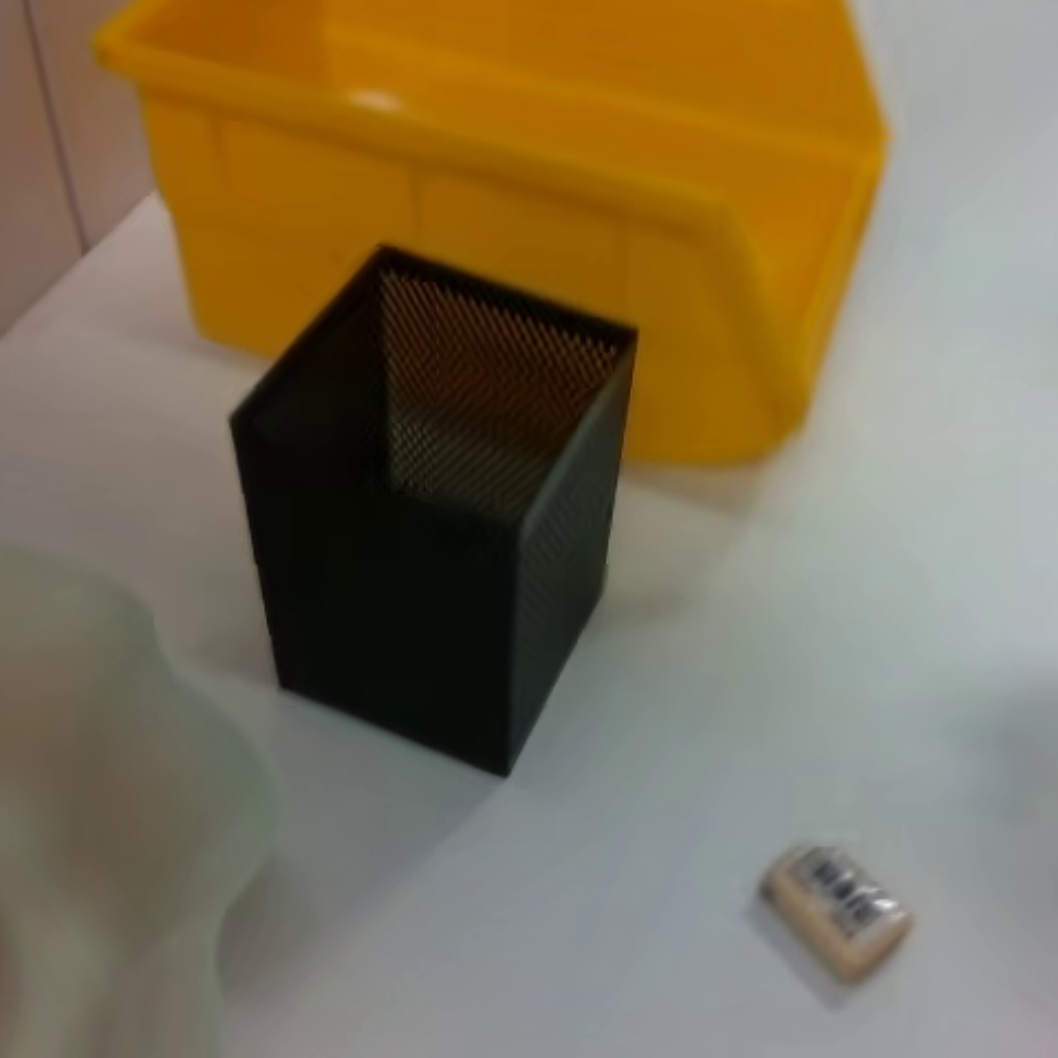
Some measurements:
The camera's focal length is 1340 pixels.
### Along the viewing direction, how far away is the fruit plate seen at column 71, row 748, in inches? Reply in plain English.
From the viewpoint of this photo, the fruit plate seen at column 71, row 748 is 13.3 in away.

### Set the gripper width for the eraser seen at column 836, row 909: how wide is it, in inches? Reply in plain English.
For the eraser seen at column 836, row 909, the width is 1.0 in.

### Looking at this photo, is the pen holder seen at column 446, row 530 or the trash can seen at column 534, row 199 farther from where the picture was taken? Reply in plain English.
Of the pair the pen holder seen at column 446, row 530 and the trash can seen at column 534, row 199, the one farther out is the trash can.

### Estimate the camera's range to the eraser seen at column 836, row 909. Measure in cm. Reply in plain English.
The eraser seen at column 836, row 909 appears at a camera distance of 33.7 cm.

